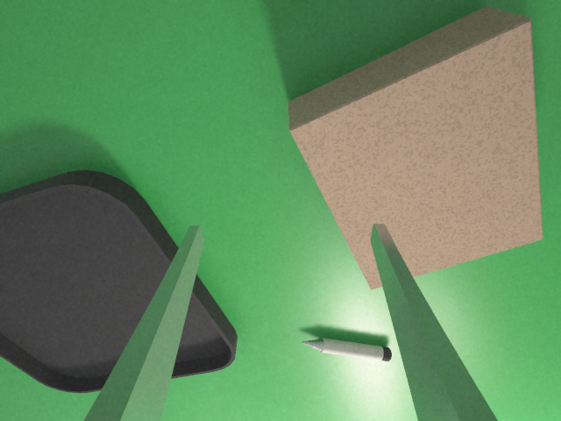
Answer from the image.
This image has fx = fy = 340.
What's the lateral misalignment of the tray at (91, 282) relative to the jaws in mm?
Left by 168 mm.
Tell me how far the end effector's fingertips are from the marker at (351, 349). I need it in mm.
263 mm.
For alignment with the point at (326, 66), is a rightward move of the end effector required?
Yes.
